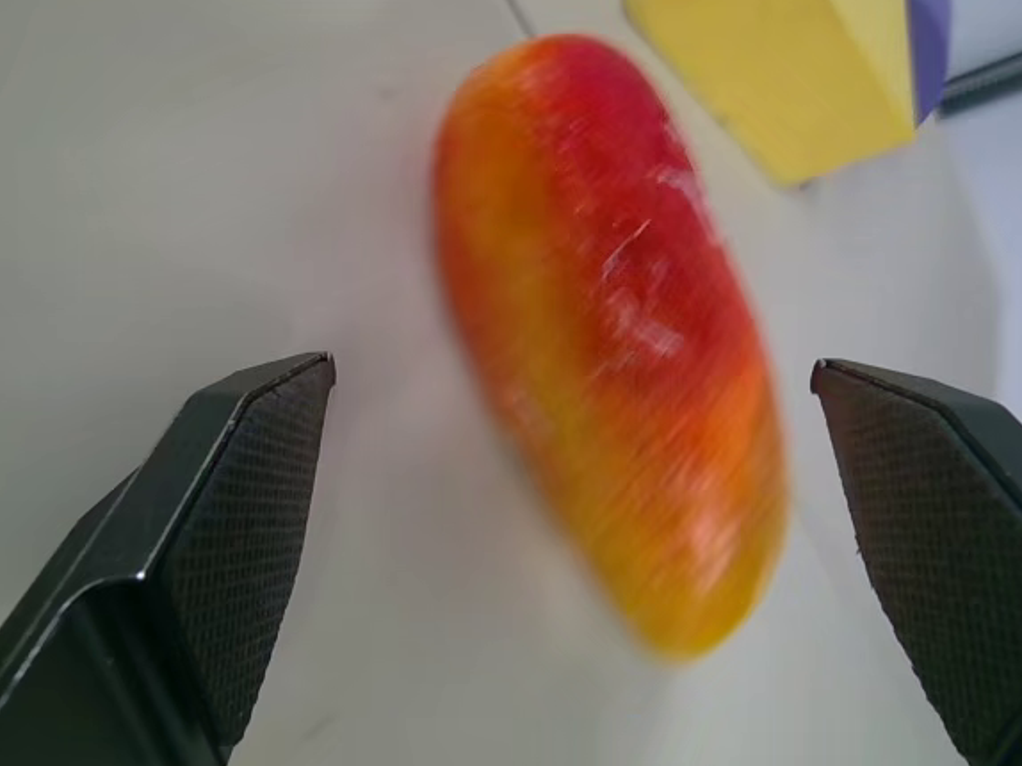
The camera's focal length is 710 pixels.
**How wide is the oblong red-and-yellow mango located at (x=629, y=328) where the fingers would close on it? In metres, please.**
0.051m or so.

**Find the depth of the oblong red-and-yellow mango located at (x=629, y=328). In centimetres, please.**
Estimated at 11.6cm.

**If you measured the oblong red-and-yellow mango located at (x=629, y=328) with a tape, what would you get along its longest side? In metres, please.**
I'd put the oblong red-and-yellow mango located at (x=629, y=328) at 0.114m.

